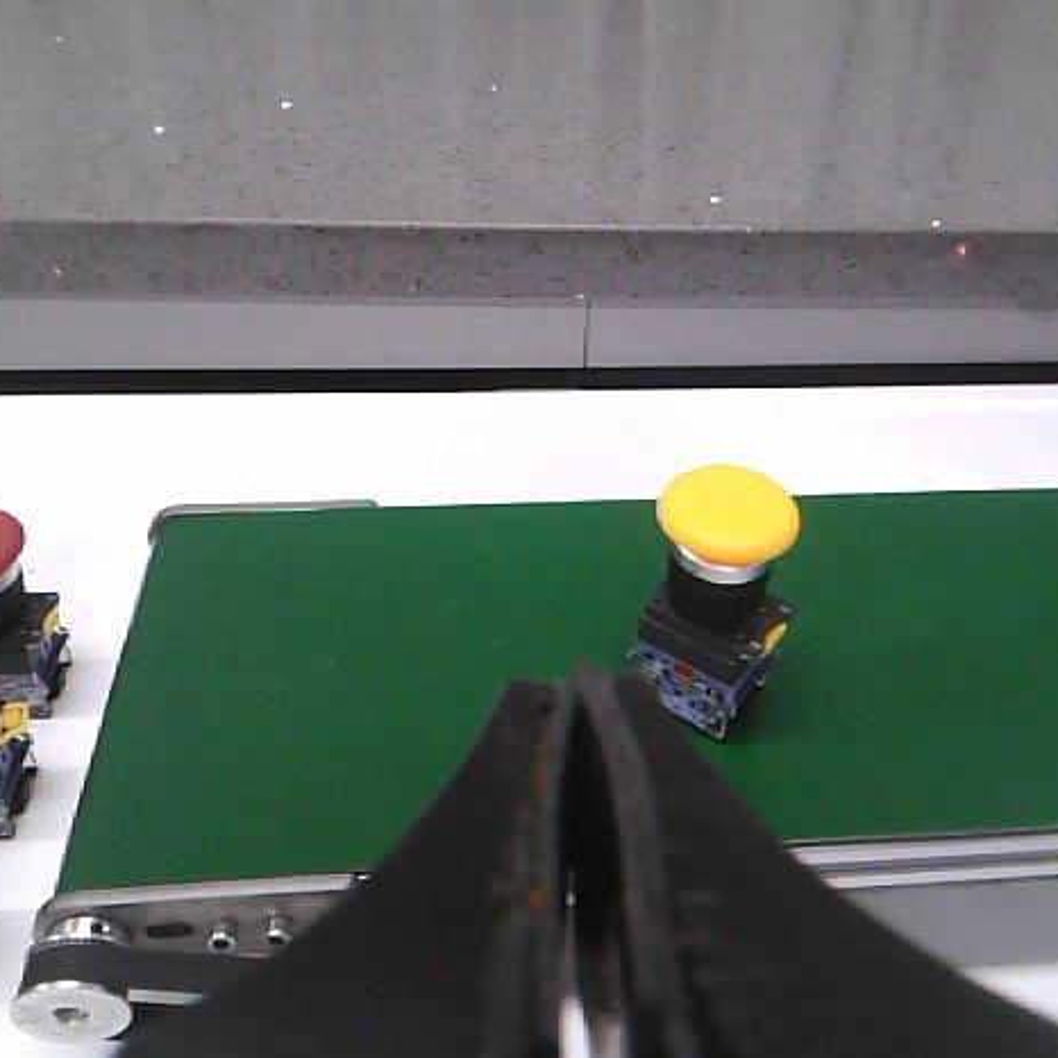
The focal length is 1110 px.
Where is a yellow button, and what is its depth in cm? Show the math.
Position in the image: (725, 511)
Opposite edges: (667, 484), (791, 546)
Apparent span = sqrt((791 - 667)**2 + (546 - 484)**2) = 139 px
Actual span ~ 3.8 cm
Depth = focal length * actual span / apparent span = 1110 * 3.8 / 139 = 30.3 cm
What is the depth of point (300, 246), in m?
0.529
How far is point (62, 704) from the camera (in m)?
0.416
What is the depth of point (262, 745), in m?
0.322
